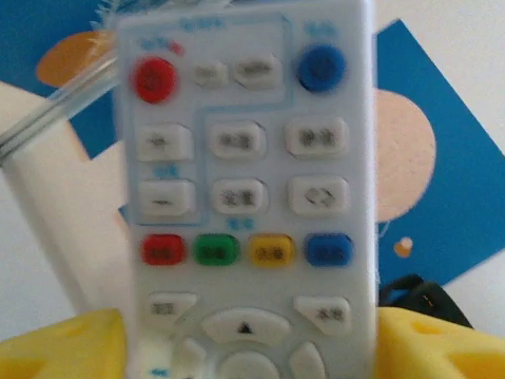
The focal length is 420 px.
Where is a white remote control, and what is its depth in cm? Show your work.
Pixel: (246, 103)
Opposite edges: (128, 217), (374, 211)
Apparent span = sqrt((374 - 128)^2 + (217 - 211)^2) = 246 px
Actual span: about 4.6 cm
Depth = focal length * actual span / apparent span = 420 * 4.6 / 246 = 7.9 cm
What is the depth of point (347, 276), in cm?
7.6
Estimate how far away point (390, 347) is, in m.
0.08
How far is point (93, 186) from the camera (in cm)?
80.1
